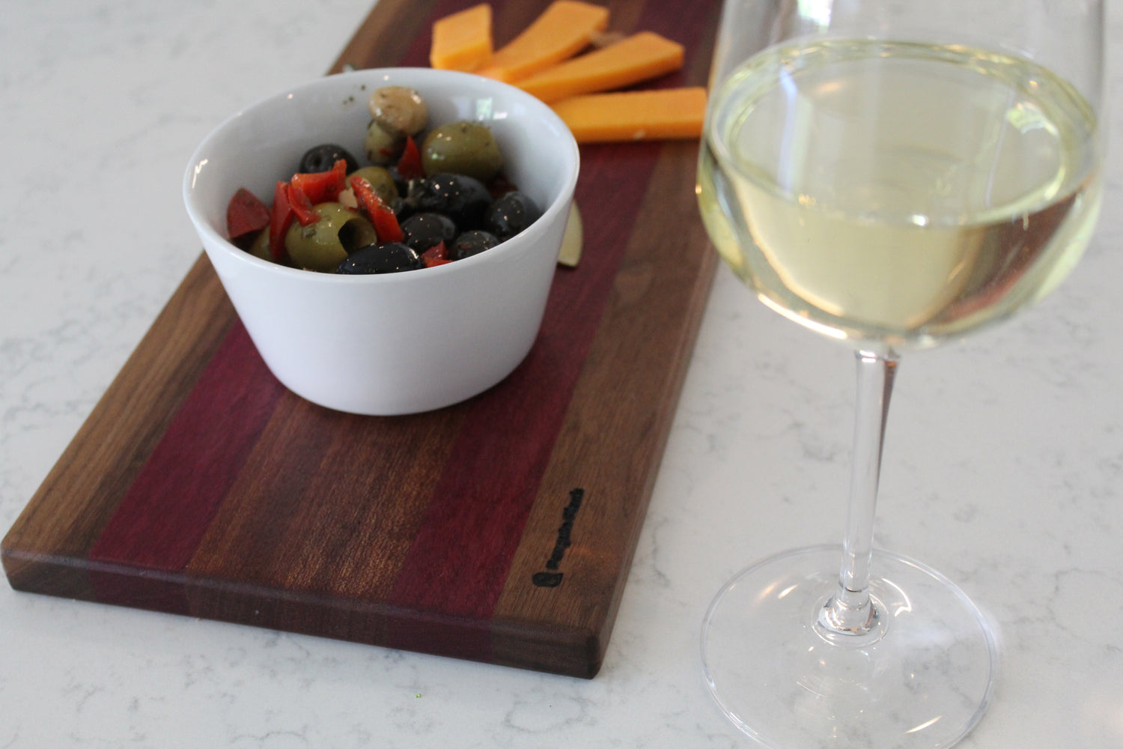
**Determine whether the green olive located at x=328, y=237 is narrower than 0.031 m. True or false?**
true

**Looking at this picture, how long is the black olive located at x=381, y=260? A rough figure will do.**
Maybe 0.02 m.

**Of the two, the black olive located at x=381, y=260 and the orange cheese slice located at x=606, y=67, which one is farther back?**
My answer is the orange cheese slice.

